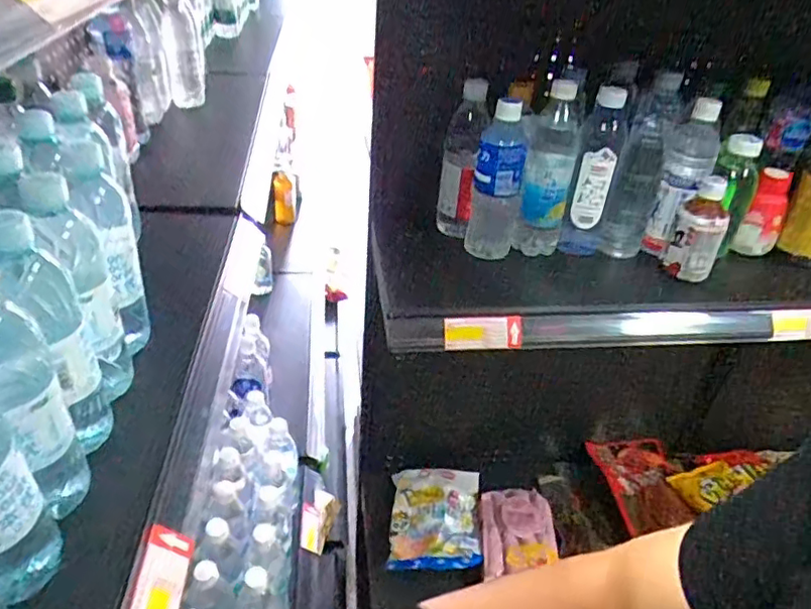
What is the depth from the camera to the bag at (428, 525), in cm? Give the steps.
Edges: (434, 468), (434, 570)
Real size across the view ~ 19.4 cm
Apparent size = 570 - 468 = 102 px
Focal length ~ 600 px
Depth = focal length * real size / apparent size = 600 * 19.4 / 102 = 114.1 cm
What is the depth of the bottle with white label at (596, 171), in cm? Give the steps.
Edges: (616, 85), (574, 254)
Real size across the view ~ 23.2 cm
Apparent size = sqrt((616 - 574)**2 + (254 - 85)**2) = 174 px
Depth = focal length * real size / apparent size = 600 * 23.2 / 174 = 80.0 cm
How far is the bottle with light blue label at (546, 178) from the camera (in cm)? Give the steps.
Edges: (567, 79), (533, 257)
Real size across the view ~ 23.8 cm
Apparent size = sqrt((567 - 533)**2 + (257 - 79)**2) = 181 px
Depth = focal length * real size / apparent size = 600 * 23.8 / 181 = 78.9 cm
